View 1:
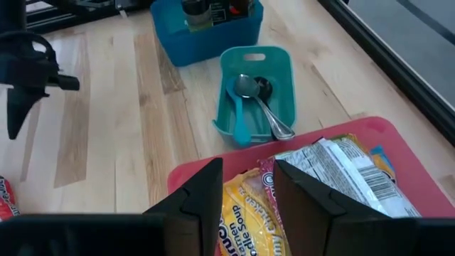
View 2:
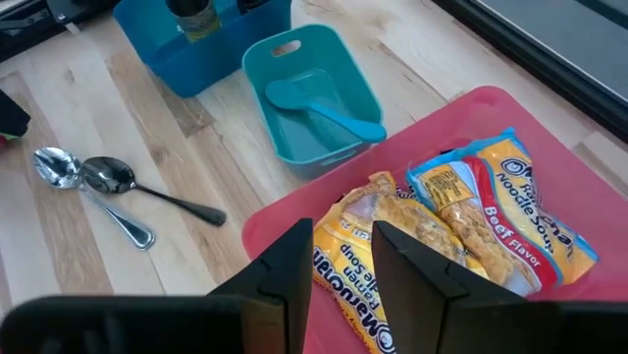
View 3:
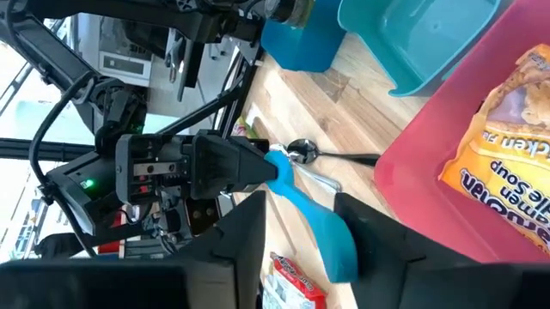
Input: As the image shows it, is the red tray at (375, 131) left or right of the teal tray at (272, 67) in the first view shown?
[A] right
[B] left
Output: A
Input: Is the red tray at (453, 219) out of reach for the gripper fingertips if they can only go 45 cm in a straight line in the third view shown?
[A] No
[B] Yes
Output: A
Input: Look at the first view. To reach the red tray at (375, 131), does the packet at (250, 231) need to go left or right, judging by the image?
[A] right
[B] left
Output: A
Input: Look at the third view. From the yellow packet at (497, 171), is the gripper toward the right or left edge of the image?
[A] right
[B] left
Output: B
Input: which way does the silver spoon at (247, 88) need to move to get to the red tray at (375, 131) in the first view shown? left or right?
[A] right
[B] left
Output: A
